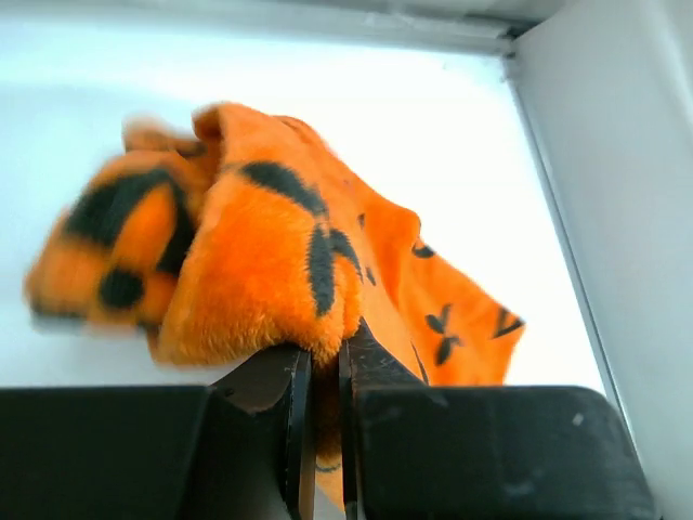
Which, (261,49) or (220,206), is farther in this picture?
(261,49)

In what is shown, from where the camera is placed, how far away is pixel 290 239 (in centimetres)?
10.6

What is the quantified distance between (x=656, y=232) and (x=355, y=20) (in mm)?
441

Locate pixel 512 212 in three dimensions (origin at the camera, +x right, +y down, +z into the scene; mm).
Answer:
(193, -63, 501)

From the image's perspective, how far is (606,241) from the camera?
563mm

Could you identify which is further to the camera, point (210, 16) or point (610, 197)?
point (610, 197)

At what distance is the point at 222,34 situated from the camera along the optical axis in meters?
0.36

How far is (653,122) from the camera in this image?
1.658 feet

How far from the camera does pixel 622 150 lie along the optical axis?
534 mm

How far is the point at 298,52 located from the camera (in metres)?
0.40

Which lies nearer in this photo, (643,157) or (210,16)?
(210,16)

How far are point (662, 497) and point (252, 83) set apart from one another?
28.89 inches

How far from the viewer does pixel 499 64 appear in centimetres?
55.0

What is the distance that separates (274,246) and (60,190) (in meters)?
0.25

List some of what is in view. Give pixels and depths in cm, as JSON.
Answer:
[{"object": "fabric", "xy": [259, 259], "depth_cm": 10.0}]

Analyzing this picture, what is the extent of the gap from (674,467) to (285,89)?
2.220 ft

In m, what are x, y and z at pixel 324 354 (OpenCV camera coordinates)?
(-0.006, 0.020, 0.094)

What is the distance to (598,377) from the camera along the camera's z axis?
1.743 feet
